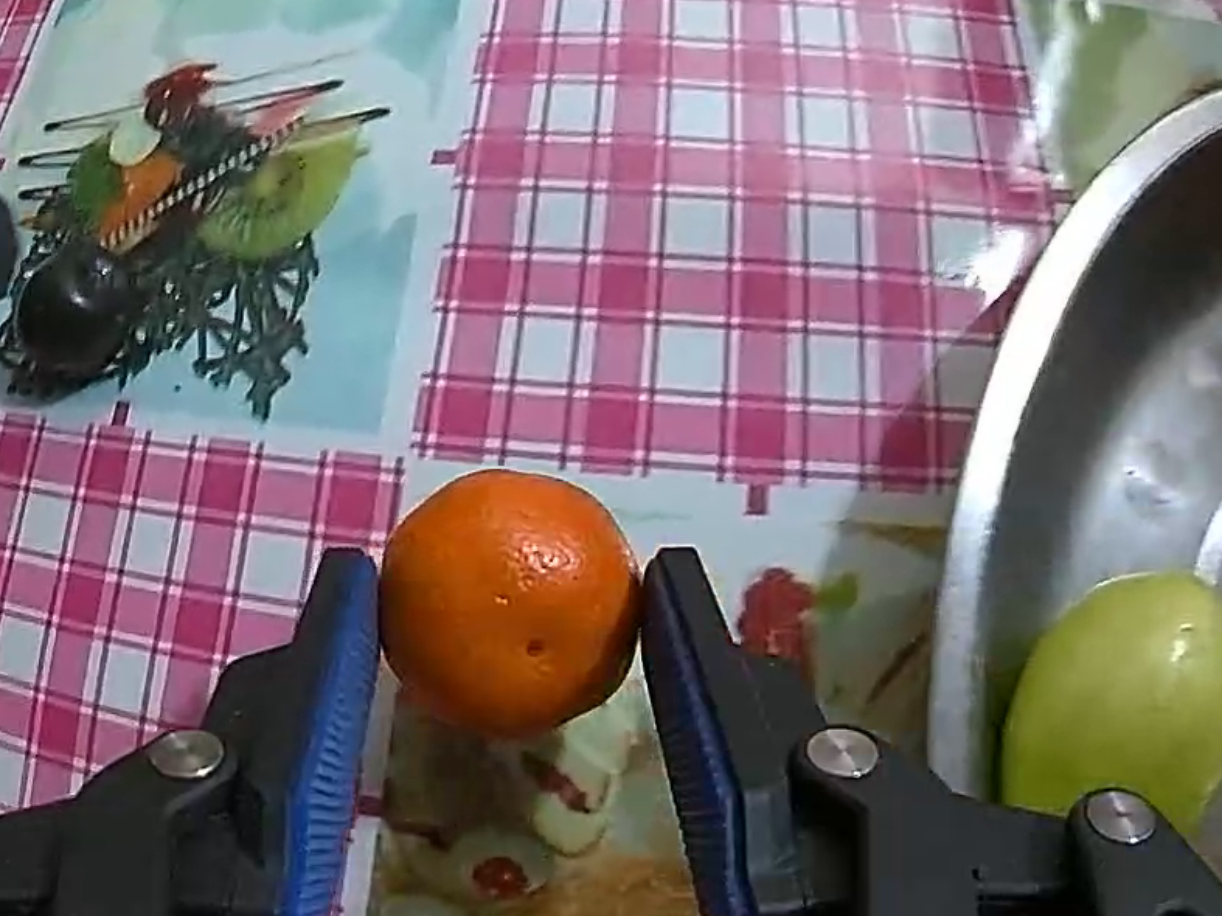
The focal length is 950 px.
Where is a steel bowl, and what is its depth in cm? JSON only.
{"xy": [1112, 339], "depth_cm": 14.2}
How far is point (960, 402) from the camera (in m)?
0.16
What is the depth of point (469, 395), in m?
0.17
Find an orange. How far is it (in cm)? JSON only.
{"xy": [508, 606], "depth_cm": 11.1}
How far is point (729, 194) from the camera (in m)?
0.18
